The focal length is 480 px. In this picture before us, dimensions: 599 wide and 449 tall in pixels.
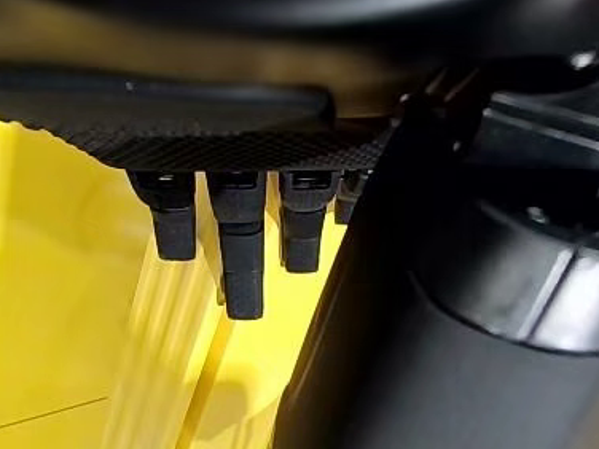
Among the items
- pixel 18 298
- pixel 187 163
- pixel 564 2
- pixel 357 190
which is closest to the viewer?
pixel 564 2

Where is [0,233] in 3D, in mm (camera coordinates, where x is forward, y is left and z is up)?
(517, 328, -10)

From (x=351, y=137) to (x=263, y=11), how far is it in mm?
35

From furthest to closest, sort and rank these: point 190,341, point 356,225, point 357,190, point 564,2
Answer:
point 190,341 > point 357,190 > point 356,225 > point 564,2

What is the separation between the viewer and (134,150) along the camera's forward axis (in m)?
0.09

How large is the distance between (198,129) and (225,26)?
0.070 ft

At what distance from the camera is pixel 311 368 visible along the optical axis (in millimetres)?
73

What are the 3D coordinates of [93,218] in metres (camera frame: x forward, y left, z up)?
(0.588, 0.256, 0.006)

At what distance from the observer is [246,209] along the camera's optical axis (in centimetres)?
15.3

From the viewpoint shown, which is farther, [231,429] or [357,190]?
[231,429]

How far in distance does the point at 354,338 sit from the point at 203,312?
5.54 inches

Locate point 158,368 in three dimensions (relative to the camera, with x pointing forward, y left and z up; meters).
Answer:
(0.212, 0.064, -0.066)

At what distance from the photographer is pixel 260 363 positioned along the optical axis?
0.774 feet

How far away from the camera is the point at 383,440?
63 mm

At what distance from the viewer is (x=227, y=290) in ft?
0.59

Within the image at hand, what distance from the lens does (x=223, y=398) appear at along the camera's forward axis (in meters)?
0.23

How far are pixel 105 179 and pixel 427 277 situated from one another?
1.927 feet

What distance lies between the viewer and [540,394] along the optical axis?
56 mm

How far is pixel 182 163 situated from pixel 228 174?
4.9 cm

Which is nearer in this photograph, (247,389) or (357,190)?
(357,190)

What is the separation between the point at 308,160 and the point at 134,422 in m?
0.19

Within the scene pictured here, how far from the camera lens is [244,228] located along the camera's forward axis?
0.16 metres

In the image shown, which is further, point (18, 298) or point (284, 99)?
point (18, 298)
